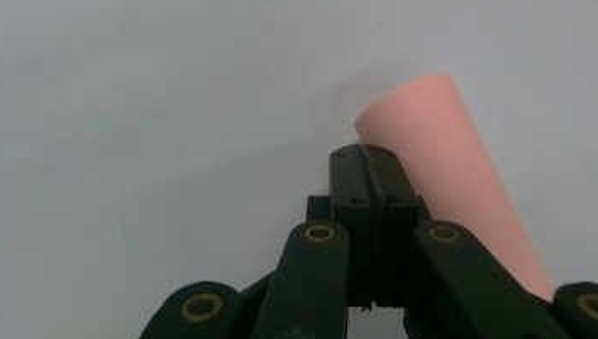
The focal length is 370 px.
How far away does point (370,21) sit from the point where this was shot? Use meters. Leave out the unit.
0.138
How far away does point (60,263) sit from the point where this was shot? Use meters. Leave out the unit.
0.128
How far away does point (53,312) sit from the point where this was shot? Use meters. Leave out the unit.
0.125
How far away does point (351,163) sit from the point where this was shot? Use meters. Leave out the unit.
0.099
